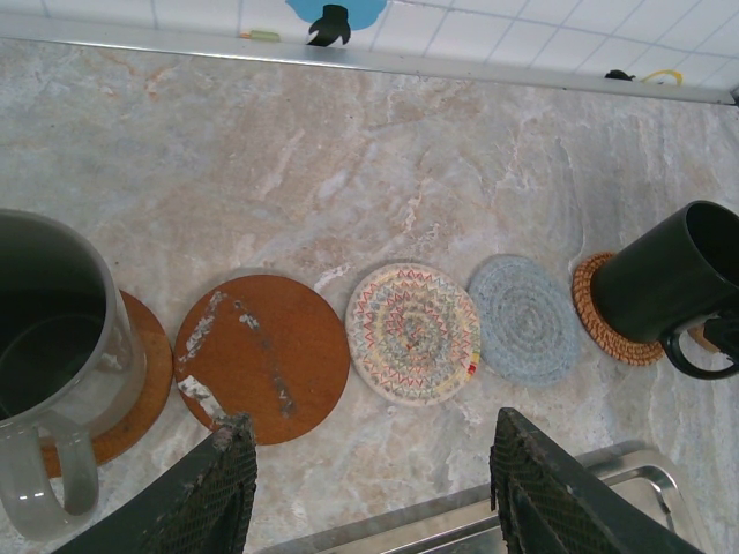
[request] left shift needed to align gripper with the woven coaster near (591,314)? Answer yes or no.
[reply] no
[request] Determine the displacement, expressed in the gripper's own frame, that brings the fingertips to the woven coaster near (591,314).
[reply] right 19.1 cm, then down 13.4 cm, then forward 26.4 cm
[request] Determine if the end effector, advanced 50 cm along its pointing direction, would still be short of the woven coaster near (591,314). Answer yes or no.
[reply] no
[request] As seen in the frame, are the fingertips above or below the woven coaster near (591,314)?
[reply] below
